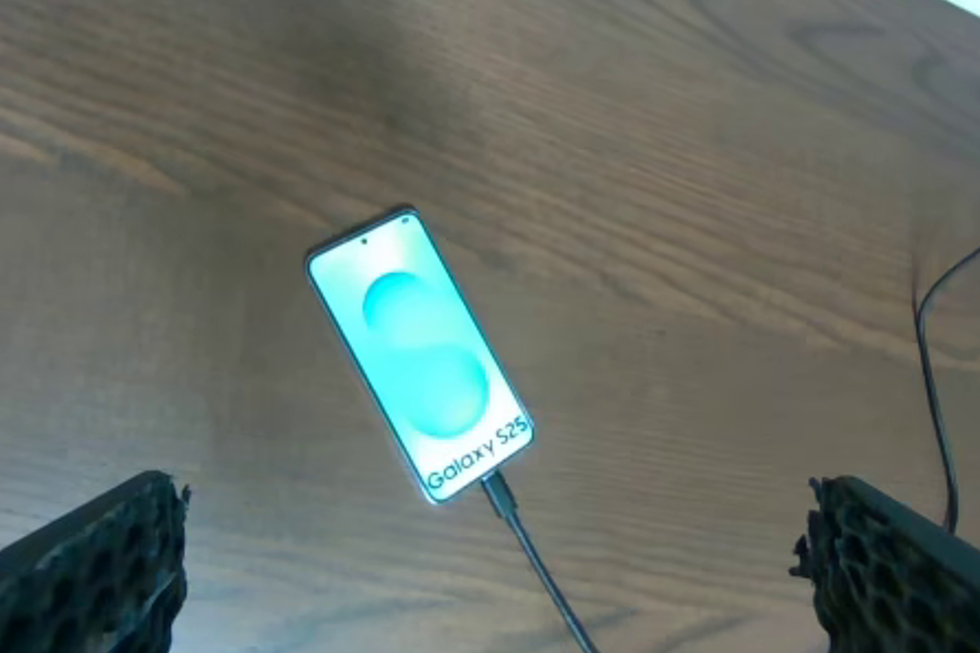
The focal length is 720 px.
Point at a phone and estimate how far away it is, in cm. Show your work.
Location: (381, 275)
Edge pixels: (356, 229), (486, 473)
Size in pixels = sqrt((486 - 356)^2 + (473 - 229)^2) = 276 px
Real size ≈ 14.8 cm
Distance from the camera = focal length * real size / size in pixels = 720 * 14.8 / 276 = 38.6 cm
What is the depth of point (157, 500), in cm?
9.3
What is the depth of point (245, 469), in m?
0.344
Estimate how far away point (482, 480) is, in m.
0.387
